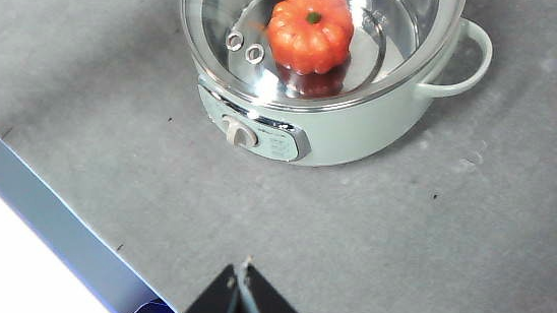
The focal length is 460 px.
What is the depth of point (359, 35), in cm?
49.1
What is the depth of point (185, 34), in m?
0.402
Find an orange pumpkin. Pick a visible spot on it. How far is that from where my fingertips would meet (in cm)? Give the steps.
Where the fingertips would meet: at (239, 275), depth ≈ 13.4 cm
Orange pumpkin: at (309, 26), depth ≈ 41.3 cm
Ahead = object depth − fingertip depth = 41.3 − 13.4 = 27.9 cm
Right of the fingertips ≈ 6.3 cm
Down from the fingertips ≈ -17.0 cm
Total distance = √(ahead² + right² + down²) = √(27.9² + 6.3² + (-17.0)²) = 33.3 cm
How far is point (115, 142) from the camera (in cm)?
54.2
